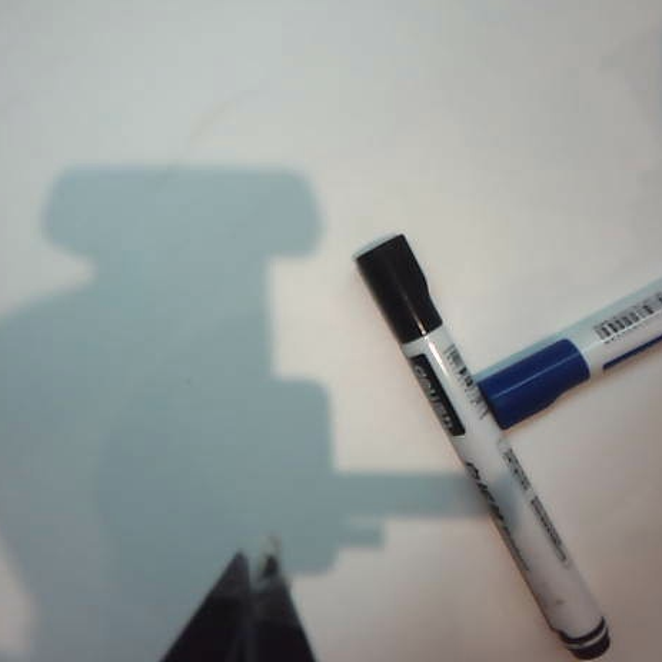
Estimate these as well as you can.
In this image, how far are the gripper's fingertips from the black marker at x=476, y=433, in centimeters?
12 centimetres
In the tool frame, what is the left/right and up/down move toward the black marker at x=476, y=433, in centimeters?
right: 6 centimetres; down: 5 centimetres
